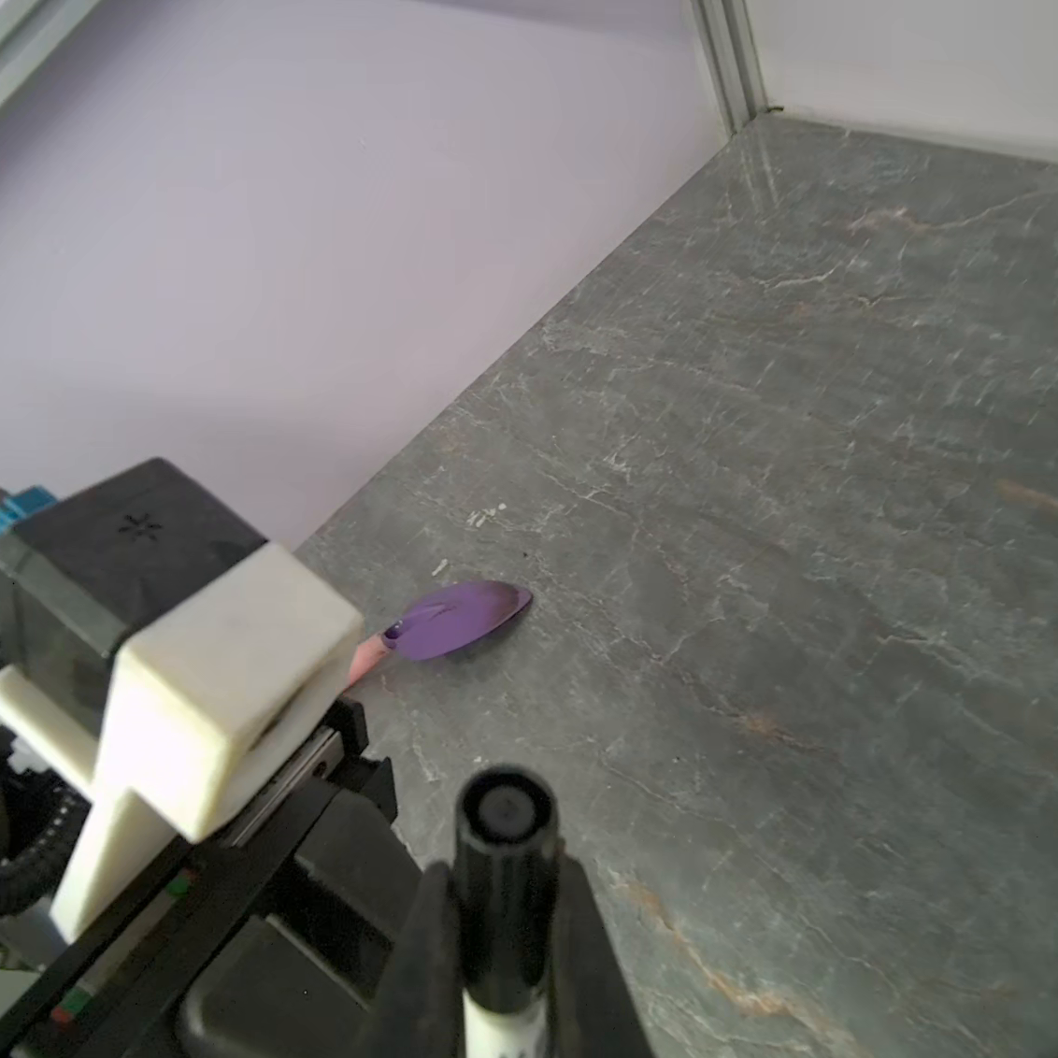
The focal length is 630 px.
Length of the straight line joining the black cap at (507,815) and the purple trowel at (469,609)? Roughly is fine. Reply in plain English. The direct distance between the black cap at (507,815) and the purple trowel at (469,609) works out to 37 cm.
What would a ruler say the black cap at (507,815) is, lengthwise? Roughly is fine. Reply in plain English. A ruler laid along the black cap at (507,815) would read about 3 cm.
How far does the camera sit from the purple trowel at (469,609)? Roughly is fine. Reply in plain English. The estimated depth of the purple trowel at (469,609) from the camera is 45 cm.
